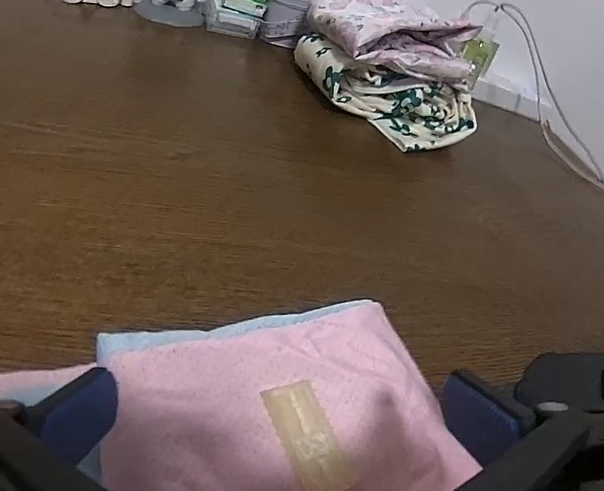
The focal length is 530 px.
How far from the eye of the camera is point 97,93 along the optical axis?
1.202 ft

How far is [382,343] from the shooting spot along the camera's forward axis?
0.733 ft

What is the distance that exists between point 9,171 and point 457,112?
40.5cm

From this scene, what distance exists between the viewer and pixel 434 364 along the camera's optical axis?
26.2cm

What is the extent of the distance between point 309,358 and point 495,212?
0.285m

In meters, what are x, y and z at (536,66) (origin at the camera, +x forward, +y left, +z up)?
(0.738, -0.368, 0.278)

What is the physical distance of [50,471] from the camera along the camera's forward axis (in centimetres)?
7.2

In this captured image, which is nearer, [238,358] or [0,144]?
[238,358]

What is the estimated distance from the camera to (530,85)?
740 millimetres

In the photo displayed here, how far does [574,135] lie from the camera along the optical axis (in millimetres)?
827

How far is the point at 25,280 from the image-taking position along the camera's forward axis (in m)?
0.216

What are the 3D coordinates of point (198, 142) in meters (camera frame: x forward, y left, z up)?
(0.355, 0.071, 0.070)

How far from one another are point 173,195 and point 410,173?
0.683 ft

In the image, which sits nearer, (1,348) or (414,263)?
(1,348)

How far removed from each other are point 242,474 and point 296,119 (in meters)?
0.328

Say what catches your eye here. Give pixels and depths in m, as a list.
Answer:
- pink garment [283, 419]: 0.176 m
- brown wooden table [155, 162]: 0.320 m

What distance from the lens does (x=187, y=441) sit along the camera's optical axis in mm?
161

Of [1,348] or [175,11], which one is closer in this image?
[1,348]
